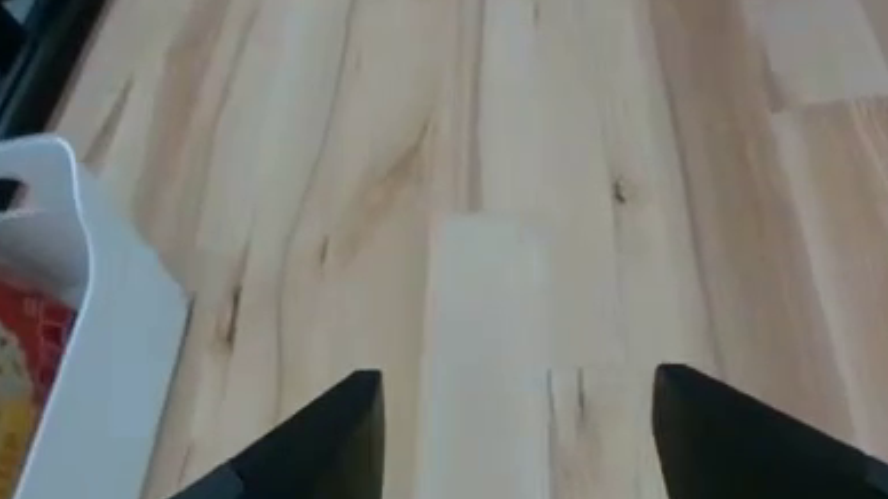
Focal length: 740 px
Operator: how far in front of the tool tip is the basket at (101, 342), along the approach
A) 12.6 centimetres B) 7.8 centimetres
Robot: A) 12.6 centimetres
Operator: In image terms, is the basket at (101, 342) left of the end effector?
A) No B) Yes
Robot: B) Yes
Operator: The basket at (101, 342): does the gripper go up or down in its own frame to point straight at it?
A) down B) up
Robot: A) down
